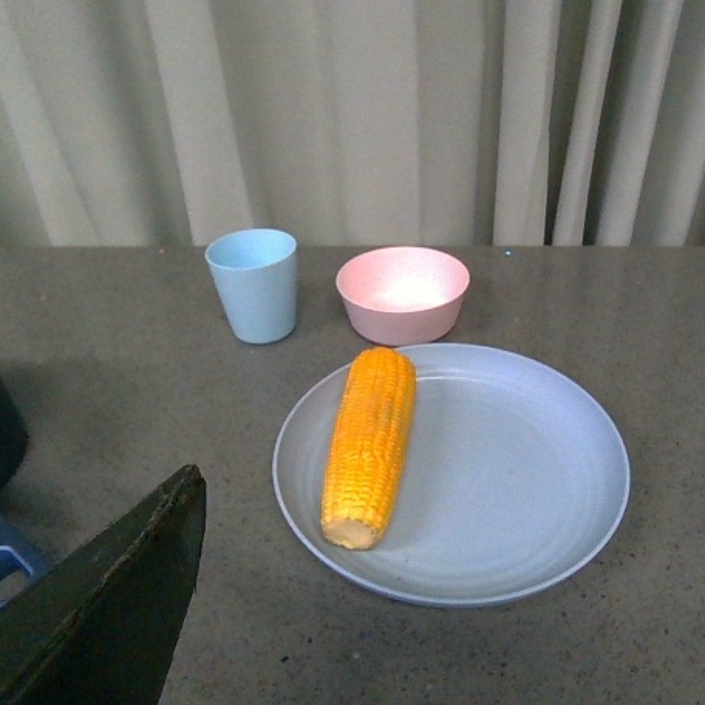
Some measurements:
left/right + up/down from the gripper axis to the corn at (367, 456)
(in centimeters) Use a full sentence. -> The sideways and vertical offset from the gripper's axis to the corn at (367, 456) is 3.3 centimeters left and 17.5 centimeters down.
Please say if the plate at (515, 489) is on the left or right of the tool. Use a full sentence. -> Horizontally, the plate at (515, 489) is offset from the gripper to the right.
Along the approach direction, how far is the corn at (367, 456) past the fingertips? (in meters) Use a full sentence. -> Counting only the direction the gripper points, the corn at (367, 456) is ahead of the jaw tips by 0.209 meters.
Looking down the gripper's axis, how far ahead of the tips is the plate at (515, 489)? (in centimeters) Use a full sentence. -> For the fingertips to be even with the plate at (515, 489), the arm must advance 22.2 centimeters.
